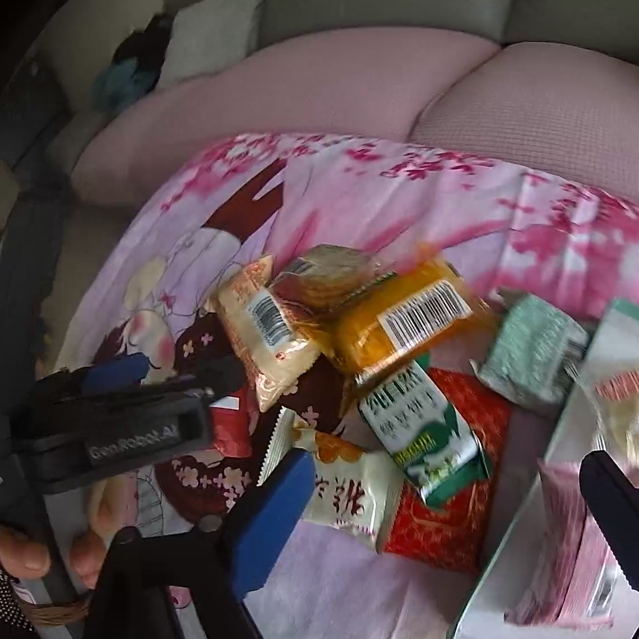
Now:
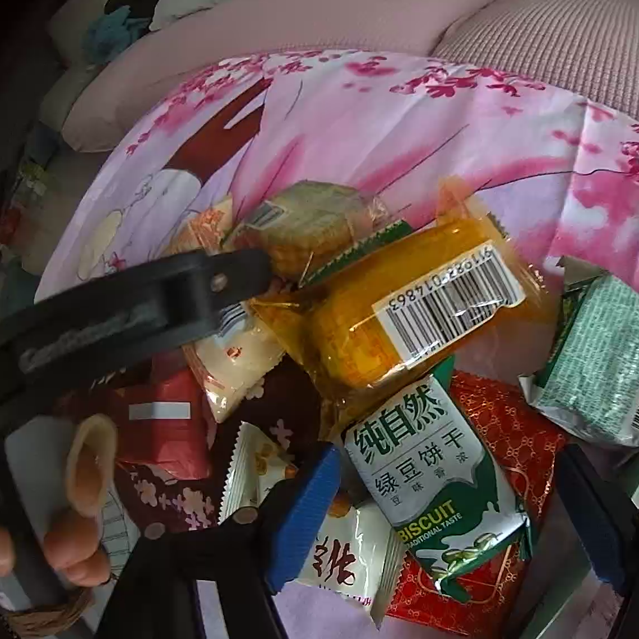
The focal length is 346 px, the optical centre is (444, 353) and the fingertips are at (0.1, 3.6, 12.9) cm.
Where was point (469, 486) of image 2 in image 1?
[440, 423]
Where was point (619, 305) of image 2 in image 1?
[536, 312]
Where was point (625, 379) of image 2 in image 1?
[540, 356]
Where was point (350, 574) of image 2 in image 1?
[361, 506]
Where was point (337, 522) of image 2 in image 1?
[352, 466]
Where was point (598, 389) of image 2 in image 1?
[521, 363]
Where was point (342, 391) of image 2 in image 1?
[359, 371]
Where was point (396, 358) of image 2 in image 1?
[392, 348]
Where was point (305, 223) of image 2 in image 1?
[330, 272]
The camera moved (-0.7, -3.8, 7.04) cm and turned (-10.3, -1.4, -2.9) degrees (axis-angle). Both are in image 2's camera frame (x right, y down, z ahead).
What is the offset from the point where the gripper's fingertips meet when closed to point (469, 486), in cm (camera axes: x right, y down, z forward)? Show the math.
In image 1: (440, 423)
Lens distortion: small
With the camera's turn undone = (440, 423) rotated by (10.3, 1.4, 2.9) degrees = (447, 360)
Parallax in y = 360 − 486 = -126 px
Pixels from centre = 360 − 353 = 7 px
Depth = (focal length × move down − pixels from centre × move ahead) / parallax = (346 × (-3.8) − 7 × 7.04) / (-126) = (-1314.8 − 49.28) / (-126) = -1364.08 / (-126) = 10.8 cm
Right of the camera ≈ 0.8 cm
Down from the camera ≈ 4.4 cm
From the fingertips = (right, down, depth) − fingertips = (0.8, 4.4, 10.8) − (0.1, 3.6, 12.9) = (0.7, 0.8, -2.1) cm
Would closing now pinch that exact spot? yes
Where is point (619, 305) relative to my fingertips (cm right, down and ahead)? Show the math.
In image 1: (536, 312)
Lens distortion: too large to triangulate
Depth by eye ≈ 12.1 cm
Right of the camera ≈ 6.8 cm
Down from the camera ≈ -1.8 cm
From the fingertips = (right, down, depth) − fingertips = (6.8, -1.8, 12.1) − (0.1, 3.6, 12.9) = (6.7, -5.4, -0.8) cm
Would closing now pinch that exact spot? no
